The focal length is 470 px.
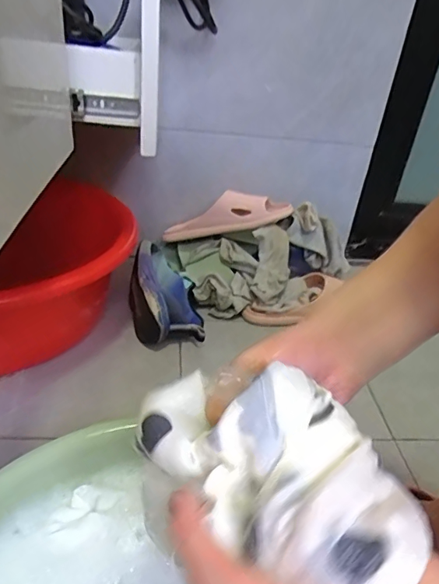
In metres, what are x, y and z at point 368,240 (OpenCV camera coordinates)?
(0.371, -0.119, 1.217)

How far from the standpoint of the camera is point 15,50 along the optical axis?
0.639 m

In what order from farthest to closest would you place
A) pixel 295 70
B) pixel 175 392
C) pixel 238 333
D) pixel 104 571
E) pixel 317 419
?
pixel 295 70 → pixel 238 333 → pixel 104 571 → pixel 175 392 → pixel 317 419

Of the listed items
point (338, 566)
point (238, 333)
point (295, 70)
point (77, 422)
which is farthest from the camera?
point (295, 70)

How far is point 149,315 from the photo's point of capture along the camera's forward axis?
79.5cm

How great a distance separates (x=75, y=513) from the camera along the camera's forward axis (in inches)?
14.87

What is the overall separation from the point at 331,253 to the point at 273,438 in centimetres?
81.0

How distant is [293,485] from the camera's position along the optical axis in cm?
17.3

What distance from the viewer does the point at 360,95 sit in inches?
38.68

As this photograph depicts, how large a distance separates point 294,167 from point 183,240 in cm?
27.7

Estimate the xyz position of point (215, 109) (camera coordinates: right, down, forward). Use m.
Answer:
(-0.009, -0.331, 0.951)

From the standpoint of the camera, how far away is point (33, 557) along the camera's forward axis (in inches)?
13.24

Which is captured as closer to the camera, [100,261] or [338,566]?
[338,566]

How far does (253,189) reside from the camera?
1.045 metres

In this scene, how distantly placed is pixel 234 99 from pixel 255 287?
354mm

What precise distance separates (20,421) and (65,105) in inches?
17.04

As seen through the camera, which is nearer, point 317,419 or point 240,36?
point 317,419

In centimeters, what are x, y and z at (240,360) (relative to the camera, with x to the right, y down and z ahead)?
(1.2, 3.9, 25.8)

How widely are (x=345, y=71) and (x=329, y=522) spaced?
3.152ft

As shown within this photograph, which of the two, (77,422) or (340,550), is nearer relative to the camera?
(340,550)

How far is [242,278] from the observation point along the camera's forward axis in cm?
89.8

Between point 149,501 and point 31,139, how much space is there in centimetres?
58.6

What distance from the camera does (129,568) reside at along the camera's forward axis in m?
0.344
